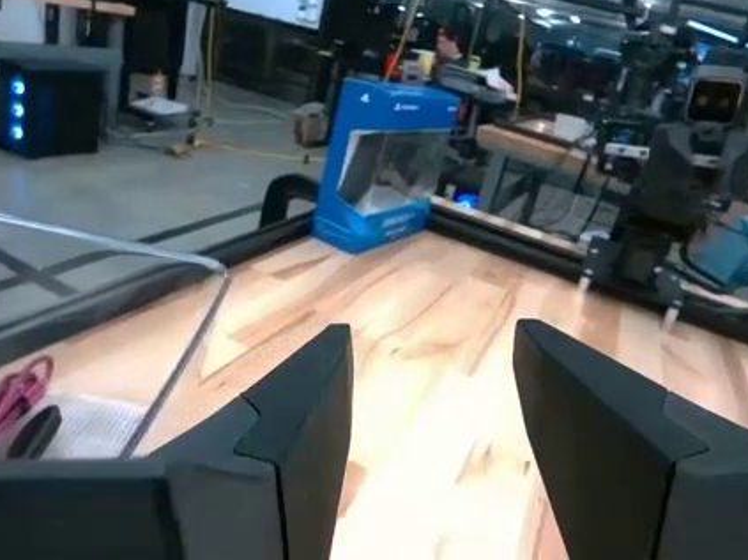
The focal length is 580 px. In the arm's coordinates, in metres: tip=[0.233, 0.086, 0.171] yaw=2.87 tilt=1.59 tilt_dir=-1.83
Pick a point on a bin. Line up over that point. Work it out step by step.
Bin: pixel (20, 313)
Going straight down, the gripper lands: below the picture
Gap right in the picture ≈ -0.214 m
Gap up in the picture ≈ 0.237 m
Picture right, in the arm's axes = (cos(yaw), sin(yaw)) = (cos(2.87), sin(2.87)) = (-0.963, 0.268)
Picture up, in the arm's axes = (-sin(yaw), cos(yaw)) = (-0.268, -0.963)
Move = gap right · picture right + gap up · picture up = -0.214 · (-0.963, 0.268) + 0.237 · (-0.268, -0.963) = (0.143, -0.286) m
Goal = tip + move = (0.233, 0.086) + (0.143, -0.286) = (0.376, -0.200) m
Length of the move = √(0.143² + (-0.286)²) = 0.320 m
Lined up before moving (within 0.02 m)? 0.320 ≥ 0.02, so no
